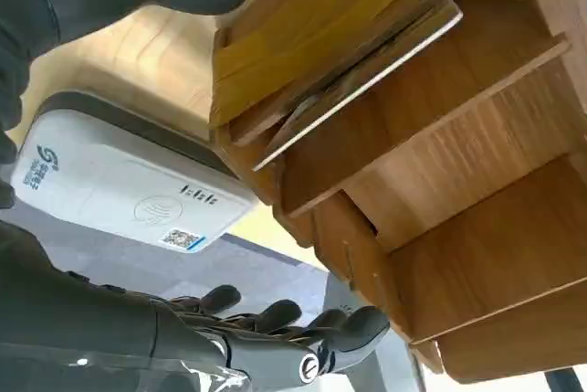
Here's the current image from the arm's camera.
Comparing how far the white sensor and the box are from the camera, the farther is the white sensor.
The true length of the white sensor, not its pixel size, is 12.0 centimeters.
